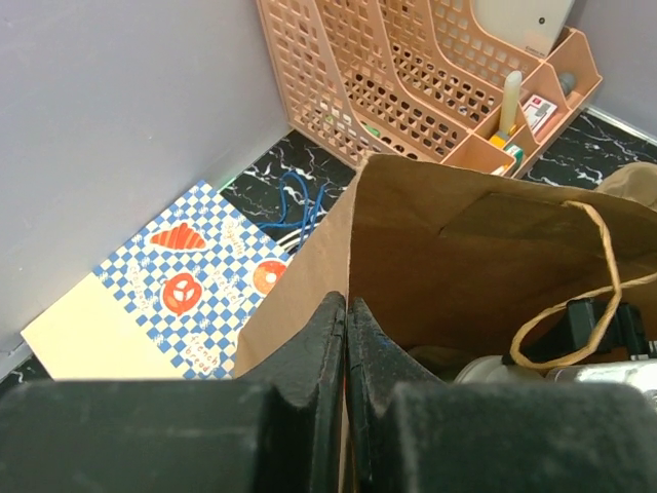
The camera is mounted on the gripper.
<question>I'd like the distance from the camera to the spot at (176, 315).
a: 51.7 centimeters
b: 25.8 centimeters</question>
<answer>a: 51.7 centimeters</answer>
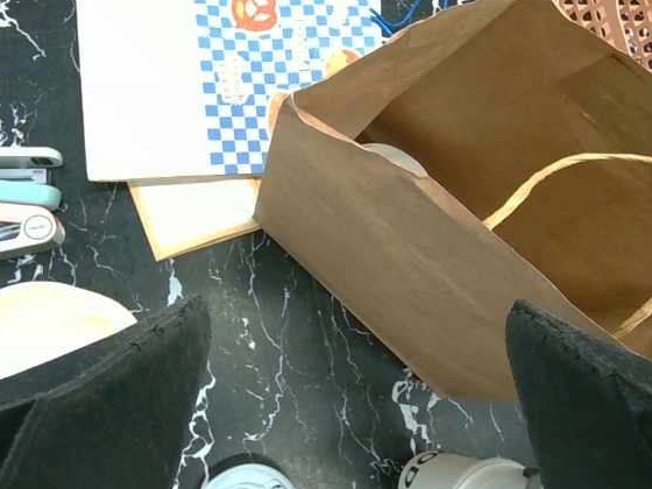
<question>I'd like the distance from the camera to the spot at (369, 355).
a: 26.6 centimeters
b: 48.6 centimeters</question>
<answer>b: 48.6 centimeters</answer>
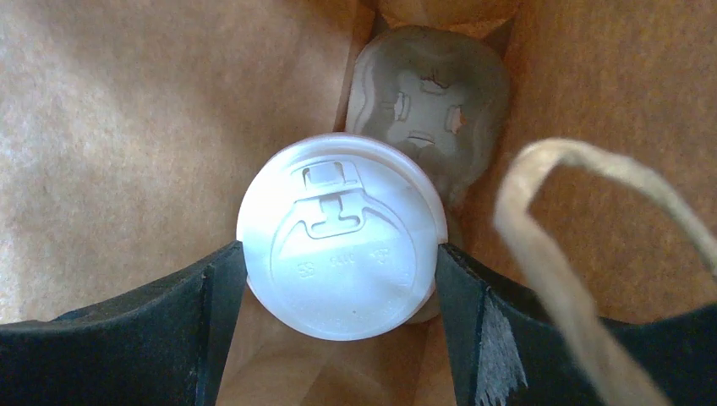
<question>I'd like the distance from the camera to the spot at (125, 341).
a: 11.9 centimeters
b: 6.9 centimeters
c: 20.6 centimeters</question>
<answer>b: 6.9 centimeters</answer>
